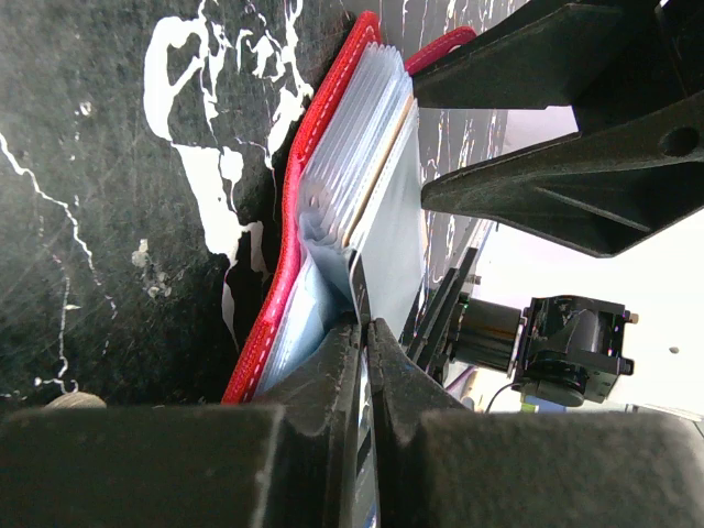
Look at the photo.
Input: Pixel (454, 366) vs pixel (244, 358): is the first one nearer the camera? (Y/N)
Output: N
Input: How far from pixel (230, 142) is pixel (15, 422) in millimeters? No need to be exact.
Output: 76
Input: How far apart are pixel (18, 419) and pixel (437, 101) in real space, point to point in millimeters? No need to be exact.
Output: 181
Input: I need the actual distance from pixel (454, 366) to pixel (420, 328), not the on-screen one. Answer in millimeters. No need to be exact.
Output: 157
